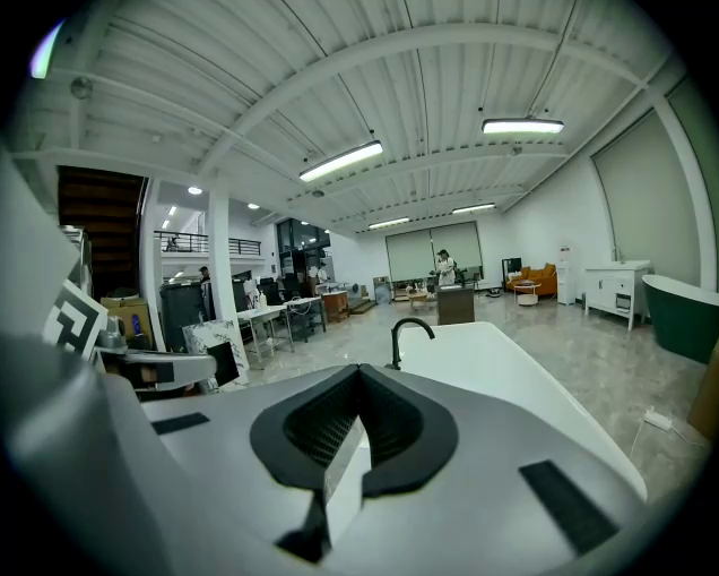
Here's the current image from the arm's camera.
Input: Can you tell how far the faucet at (395,346) is from the camera?
Output: 2.6 ft.
Input: Checking: how far is the surface at (339,207) from the faucet at (395,346)?
Output: 14.0 ft.
Input: Looking at this photo, is the surface at (235,195) or the surface at (339,207) farther from where the picture was taken?
Output: The surface at (339,207).
Input: what is the distance from camera to the surface at (397,185) minus the distance to the surface at (334,171)
Output: 2.5 ft.
